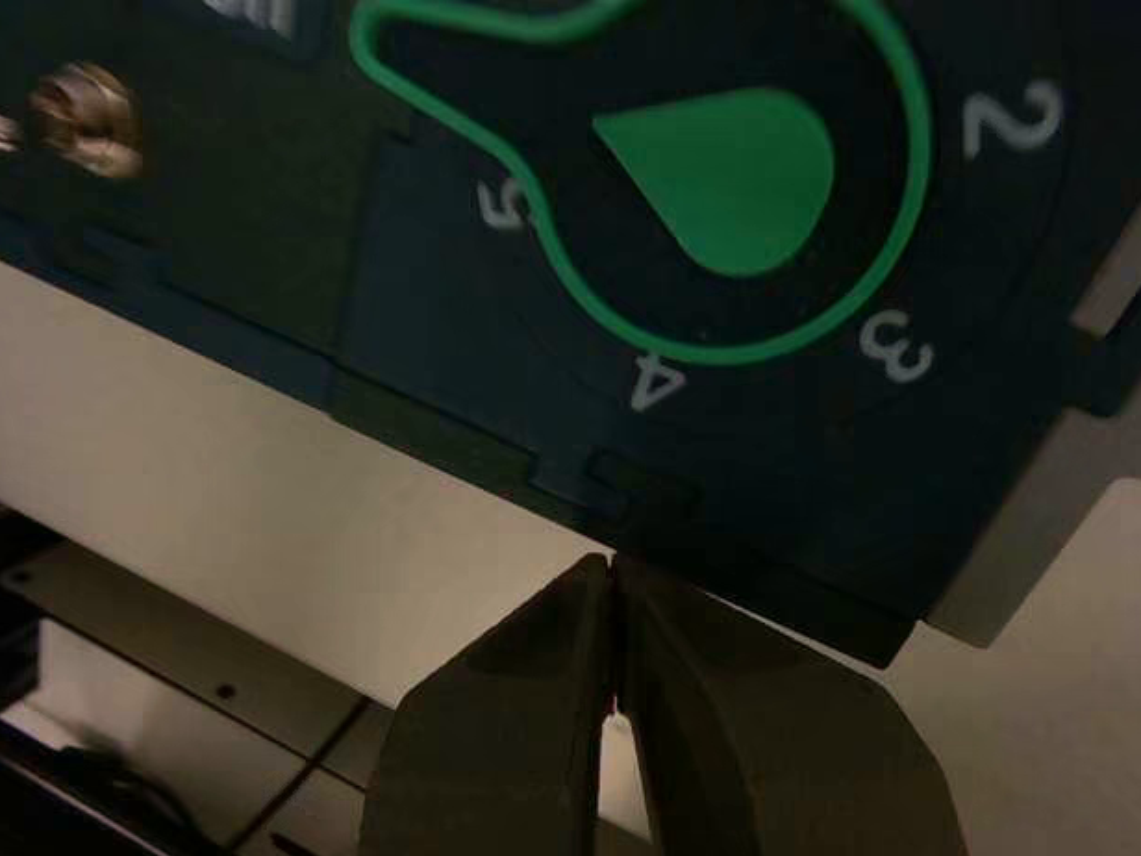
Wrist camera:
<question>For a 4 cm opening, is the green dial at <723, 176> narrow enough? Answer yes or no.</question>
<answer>yes</answer>
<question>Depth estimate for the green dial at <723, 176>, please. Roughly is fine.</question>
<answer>8 cm</answer>
